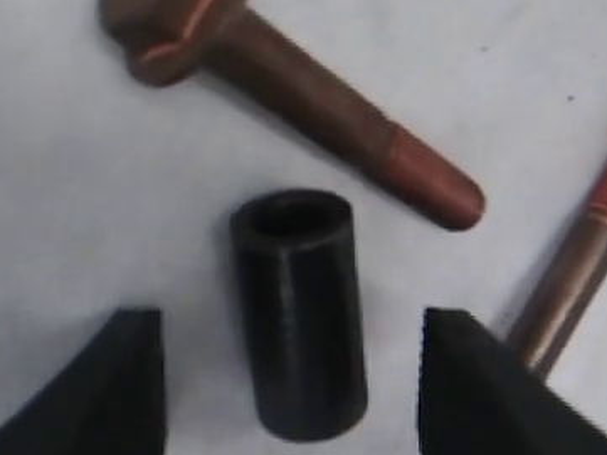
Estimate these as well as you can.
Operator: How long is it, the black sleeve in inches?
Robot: 1.4 in.
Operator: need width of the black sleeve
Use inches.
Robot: 0.6 in.
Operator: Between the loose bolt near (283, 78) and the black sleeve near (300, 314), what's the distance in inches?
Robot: 1.3 in.
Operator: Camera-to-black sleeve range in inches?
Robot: 4.4 in.
